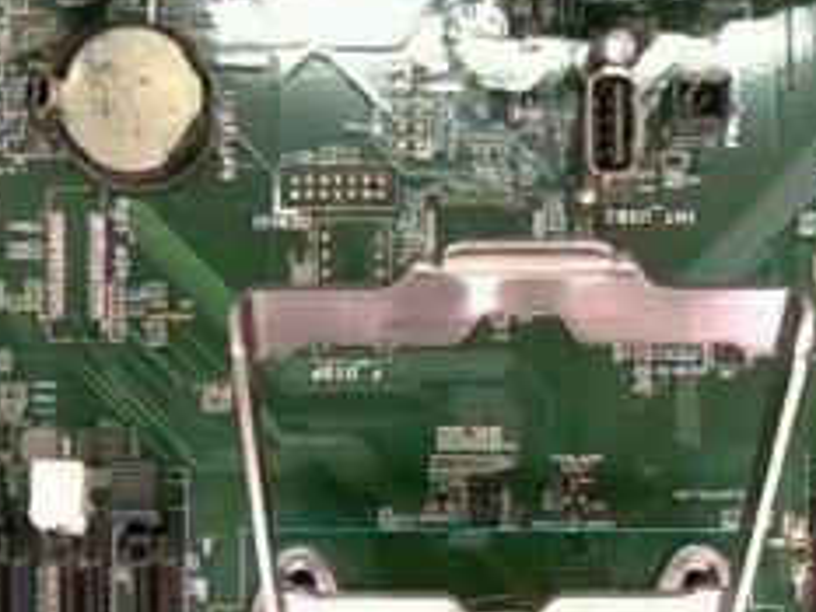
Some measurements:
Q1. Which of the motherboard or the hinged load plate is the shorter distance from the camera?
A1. the hinged load plate

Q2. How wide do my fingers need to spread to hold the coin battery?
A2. ~2.2 cm

